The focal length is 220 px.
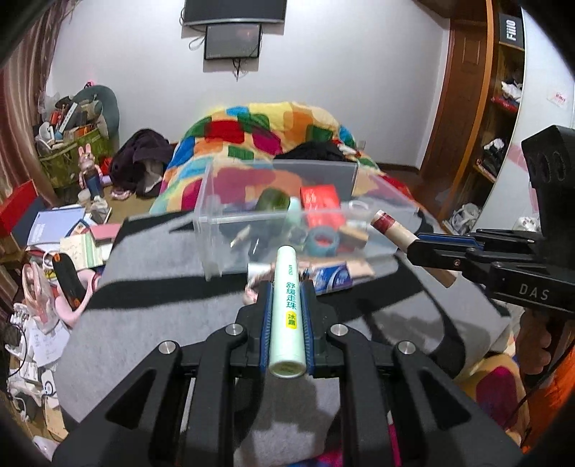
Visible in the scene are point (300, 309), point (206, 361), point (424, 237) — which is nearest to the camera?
point (206, 361)

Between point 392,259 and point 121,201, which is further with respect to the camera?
point 121,201

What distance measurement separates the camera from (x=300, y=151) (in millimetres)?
810

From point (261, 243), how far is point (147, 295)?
132 mm

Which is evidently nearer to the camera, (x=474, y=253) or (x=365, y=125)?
(x=474, y=253)

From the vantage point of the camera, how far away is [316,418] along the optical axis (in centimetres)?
11.5

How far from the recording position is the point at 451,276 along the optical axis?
0.410 ft

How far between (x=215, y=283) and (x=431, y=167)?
2.586 meters

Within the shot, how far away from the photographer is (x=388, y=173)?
2152 millimetres

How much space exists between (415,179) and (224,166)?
97.30 inches

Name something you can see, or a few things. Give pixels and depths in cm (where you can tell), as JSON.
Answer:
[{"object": "pale green roll-on tube", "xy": [288, 313], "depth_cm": 9.2}, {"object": "clear plastic bin", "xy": [303, 218]}, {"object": "dark red cap", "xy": [385, 222], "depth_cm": 15.6}, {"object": "grey blanket", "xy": [151, 298], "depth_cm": 18.5}]

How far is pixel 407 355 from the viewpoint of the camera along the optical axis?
0.060 meters

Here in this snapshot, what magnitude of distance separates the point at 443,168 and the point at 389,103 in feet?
2.886

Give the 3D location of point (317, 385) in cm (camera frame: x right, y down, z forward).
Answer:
(2.3, 11.7, 13.8)

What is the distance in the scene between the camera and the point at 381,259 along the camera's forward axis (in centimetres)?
27.0

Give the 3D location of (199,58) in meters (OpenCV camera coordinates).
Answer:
(-0.649, -1.280, 1.161)

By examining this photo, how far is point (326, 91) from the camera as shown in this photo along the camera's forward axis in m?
1.579

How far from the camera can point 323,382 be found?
0.141 meters
